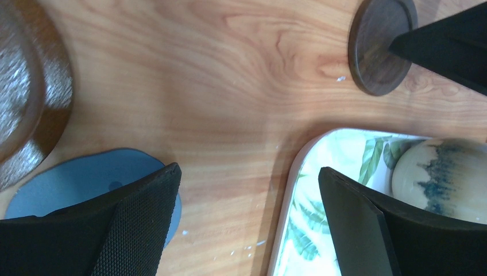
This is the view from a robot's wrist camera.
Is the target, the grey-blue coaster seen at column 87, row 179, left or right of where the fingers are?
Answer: left
